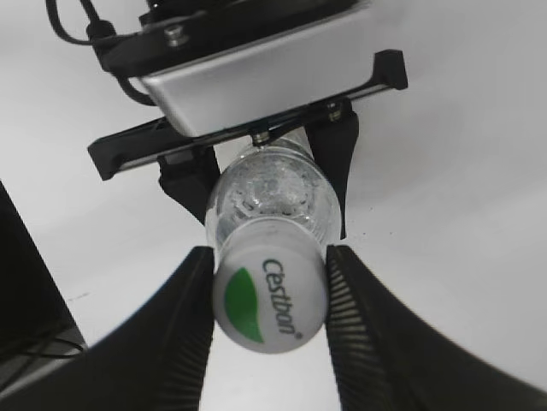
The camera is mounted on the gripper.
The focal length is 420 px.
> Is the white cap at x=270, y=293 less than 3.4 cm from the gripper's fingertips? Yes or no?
yes
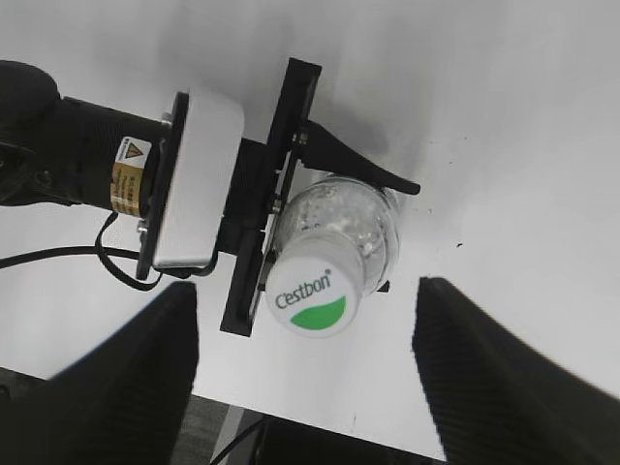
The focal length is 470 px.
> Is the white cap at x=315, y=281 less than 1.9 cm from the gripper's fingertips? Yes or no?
no
